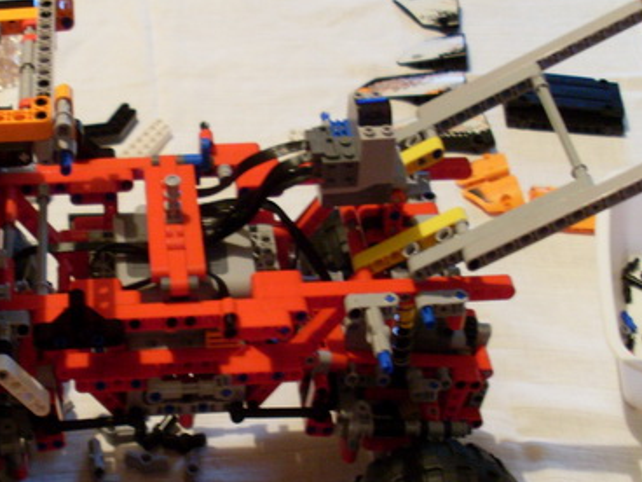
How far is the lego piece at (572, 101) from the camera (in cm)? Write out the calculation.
Opposite edges: (504, 105), (625, 114)
Real size ~ 9.3 cm
Size in the image = sqrt((625 - 504)**2 + (114 - 105)**2) = 121 px
Focal length ~ 1220 px
Depth = focal length * real size / size in the image = 1220 * 9.3 / 121 = 93.8 cm
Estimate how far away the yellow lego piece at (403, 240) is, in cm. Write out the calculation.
Opposite edges: (354, 271), (466, 215)
Real size ~ 5.9 cm
Size in the image = sqrt((466 - 354)**2 + (271 - 215)**2) = 125 px
Depth = focal length * real size / size in the image = 1220 * 5.9 / 125 = 57.6 cm
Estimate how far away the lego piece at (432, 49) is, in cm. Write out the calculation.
Opposite edges: (397, 61), (467, 60)
Real size ~ 5.8 cm
Size in the image = sqrt((467 - 397)**2 + (61 - 60)**2) = 70 px
Depth = focal length * real size / size in the image = 1220 * 5.8 / 70 = 101.1 cm
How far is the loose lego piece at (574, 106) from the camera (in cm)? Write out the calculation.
Opposite edges: (503, 107), (625, 117)
Real size ~ 9.4 cm
Size in the image = sqrt((625 - 503)**2 + (117 - 107)**2) = 122 px
Depth = focal length * real size / size in the image = 1220 * 9.4 / 122 = 94.0 cm
